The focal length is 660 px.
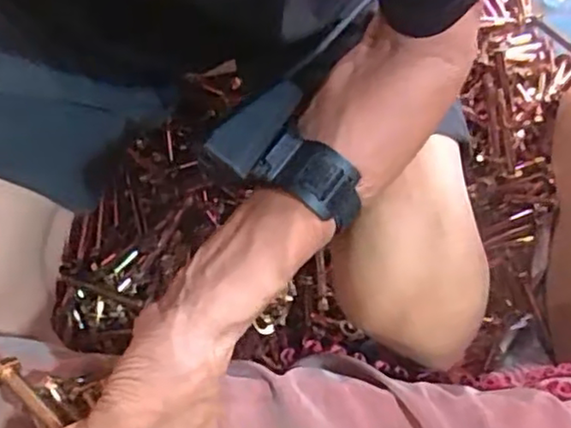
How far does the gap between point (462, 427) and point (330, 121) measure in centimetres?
20.2

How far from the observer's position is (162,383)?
323 mm

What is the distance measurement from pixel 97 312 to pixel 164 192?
0.157 m

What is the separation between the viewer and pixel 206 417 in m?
0.342

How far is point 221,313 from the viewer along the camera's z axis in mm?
347

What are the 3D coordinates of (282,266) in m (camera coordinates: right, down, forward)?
(-0.002, 0.029, 0.359)

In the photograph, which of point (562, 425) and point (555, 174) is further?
point (555, 174)

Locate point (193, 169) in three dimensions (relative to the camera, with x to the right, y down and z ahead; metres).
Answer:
(-0.103, -0.050, 0.747)

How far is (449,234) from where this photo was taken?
39.5 cm

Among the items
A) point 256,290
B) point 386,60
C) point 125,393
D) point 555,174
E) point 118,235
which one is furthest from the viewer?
point 555,174

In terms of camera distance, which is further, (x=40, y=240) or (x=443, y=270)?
(x=40, y=240)

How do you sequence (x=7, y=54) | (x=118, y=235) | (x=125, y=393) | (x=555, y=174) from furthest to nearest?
(x=555, y=174) → (x=118, y=235) → (x=7, y=54) → (x=125, y=393)

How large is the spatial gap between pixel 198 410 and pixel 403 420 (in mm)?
133

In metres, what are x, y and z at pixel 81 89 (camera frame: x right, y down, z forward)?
(-0.167, -0.102, 0.552)

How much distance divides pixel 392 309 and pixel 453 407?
72mm

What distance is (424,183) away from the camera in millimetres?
413

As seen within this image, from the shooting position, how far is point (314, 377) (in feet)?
1.352

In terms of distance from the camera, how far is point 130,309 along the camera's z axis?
714 millimetres

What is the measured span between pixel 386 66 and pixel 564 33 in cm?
65.1

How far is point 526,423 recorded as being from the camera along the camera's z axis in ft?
1.290

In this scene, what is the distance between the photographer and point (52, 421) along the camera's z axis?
349 millimetres

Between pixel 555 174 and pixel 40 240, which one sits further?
pixel 555 174

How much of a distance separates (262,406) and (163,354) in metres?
0.100
